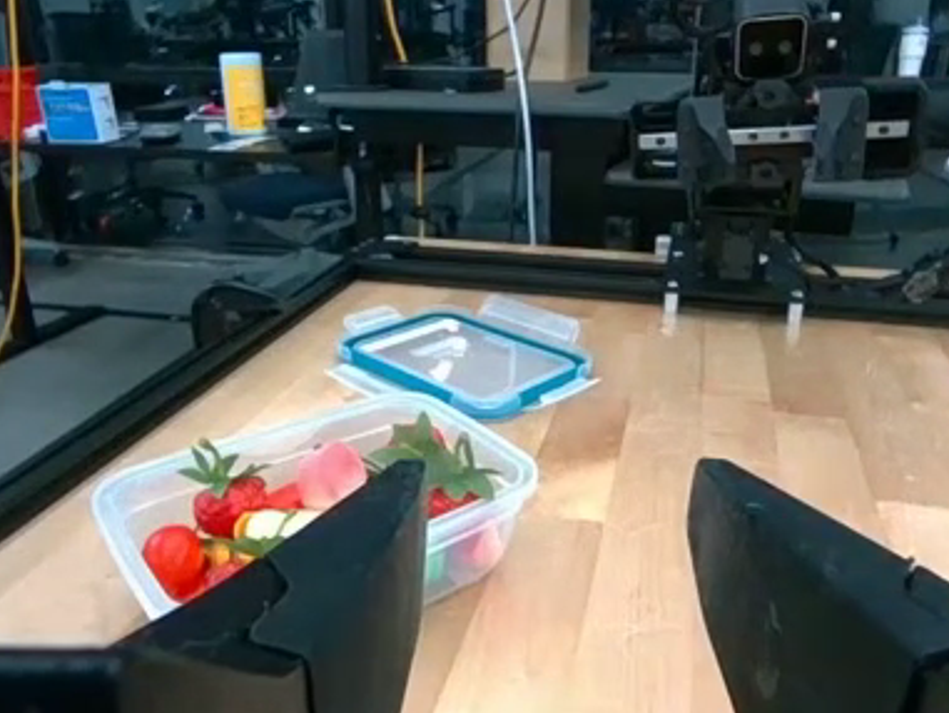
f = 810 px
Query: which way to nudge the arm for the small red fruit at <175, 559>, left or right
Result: left
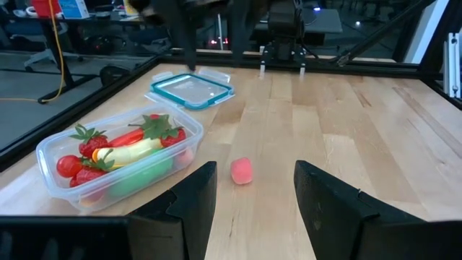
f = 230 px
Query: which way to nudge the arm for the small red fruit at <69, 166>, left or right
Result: left
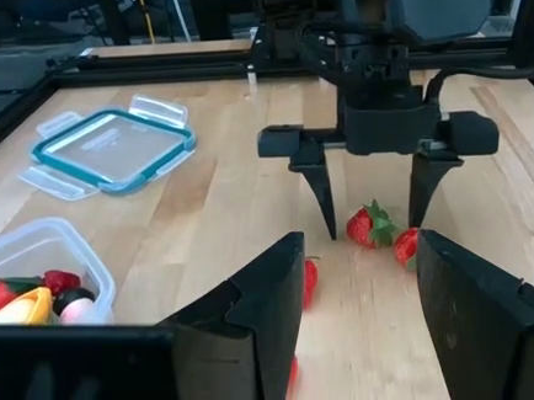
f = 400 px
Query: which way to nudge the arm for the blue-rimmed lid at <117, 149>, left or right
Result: left
